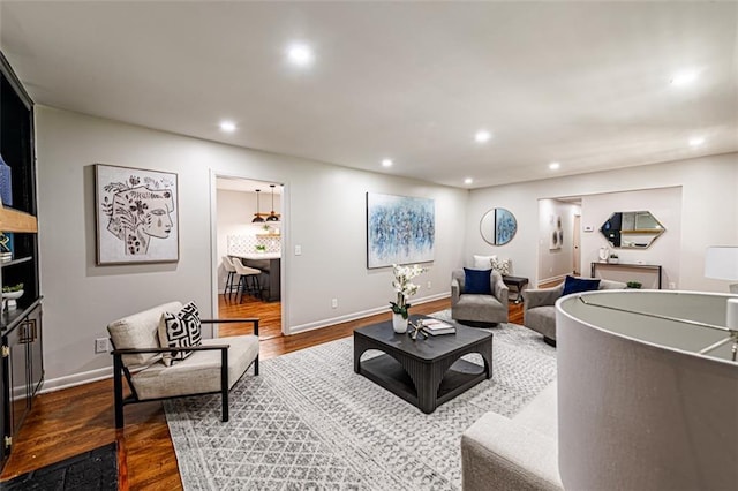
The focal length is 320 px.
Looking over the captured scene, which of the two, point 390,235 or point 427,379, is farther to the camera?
point 390,235

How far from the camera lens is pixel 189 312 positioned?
2674 mm

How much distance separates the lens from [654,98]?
8.41ft

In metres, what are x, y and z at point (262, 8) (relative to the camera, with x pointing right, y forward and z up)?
(-0.53, 1.60, 1.18)

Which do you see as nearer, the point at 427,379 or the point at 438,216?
the point at 427,379

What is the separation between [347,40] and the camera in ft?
6.05

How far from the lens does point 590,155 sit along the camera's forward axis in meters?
4.29

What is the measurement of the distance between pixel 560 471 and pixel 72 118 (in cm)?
406

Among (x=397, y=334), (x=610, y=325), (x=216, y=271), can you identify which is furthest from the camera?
(x=216, y=271)

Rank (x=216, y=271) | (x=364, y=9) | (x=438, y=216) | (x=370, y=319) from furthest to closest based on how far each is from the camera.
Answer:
(x=438, y=216), (x=370, y=319), (x=216, y=271), (x=364, y=9)

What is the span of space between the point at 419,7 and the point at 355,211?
142 inches

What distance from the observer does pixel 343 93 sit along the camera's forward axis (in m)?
2.50

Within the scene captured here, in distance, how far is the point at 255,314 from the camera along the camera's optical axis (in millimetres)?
5426

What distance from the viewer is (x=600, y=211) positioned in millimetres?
6582

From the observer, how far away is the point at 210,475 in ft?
5.99

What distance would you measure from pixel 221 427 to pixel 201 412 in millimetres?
312

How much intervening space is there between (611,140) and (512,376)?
2.88 metres

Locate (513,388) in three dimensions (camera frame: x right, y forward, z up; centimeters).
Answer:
(126, 279, -125)

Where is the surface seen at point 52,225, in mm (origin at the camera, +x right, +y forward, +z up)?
(-2760, 2791, 176)

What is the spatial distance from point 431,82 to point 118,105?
2597 mm

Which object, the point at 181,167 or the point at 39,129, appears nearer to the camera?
the point at 39,129

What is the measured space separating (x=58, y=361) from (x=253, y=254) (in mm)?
4922

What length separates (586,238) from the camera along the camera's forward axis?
22.2ft
